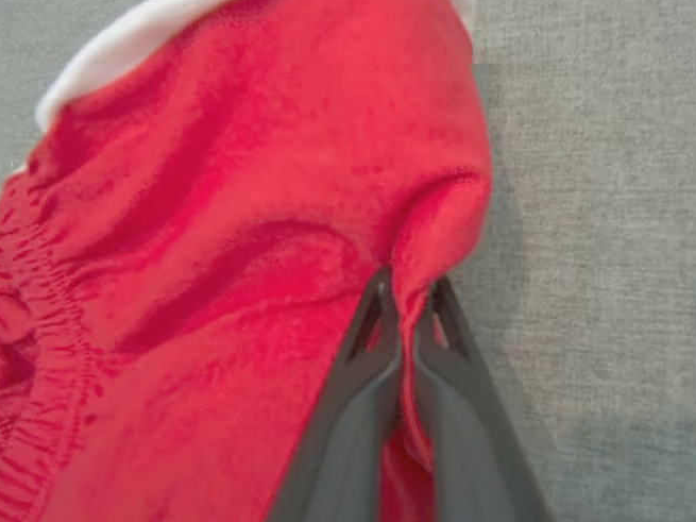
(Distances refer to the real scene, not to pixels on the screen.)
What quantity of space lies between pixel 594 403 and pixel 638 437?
11 mm

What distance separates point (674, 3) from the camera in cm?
13.0

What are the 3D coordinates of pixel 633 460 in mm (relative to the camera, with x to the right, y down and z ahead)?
(62, 43, 110)

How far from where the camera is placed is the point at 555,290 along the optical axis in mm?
123

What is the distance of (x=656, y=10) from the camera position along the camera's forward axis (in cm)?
13.2

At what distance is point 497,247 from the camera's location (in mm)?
131

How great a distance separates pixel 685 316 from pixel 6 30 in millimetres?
289

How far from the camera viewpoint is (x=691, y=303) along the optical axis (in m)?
0.112

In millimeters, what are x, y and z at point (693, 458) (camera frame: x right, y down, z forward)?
(73, 42, 106)

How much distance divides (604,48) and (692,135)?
0.110 ft

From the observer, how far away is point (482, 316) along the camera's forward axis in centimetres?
12.8

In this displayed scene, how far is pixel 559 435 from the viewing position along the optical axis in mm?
116

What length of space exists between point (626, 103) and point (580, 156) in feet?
0.061

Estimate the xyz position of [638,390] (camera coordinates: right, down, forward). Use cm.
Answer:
(6.4, 2.9, 11.2)

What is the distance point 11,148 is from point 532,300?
0.206 m

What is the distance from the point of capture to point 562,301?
4.80 inches

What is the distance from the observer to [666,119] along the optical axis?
123 millimetres
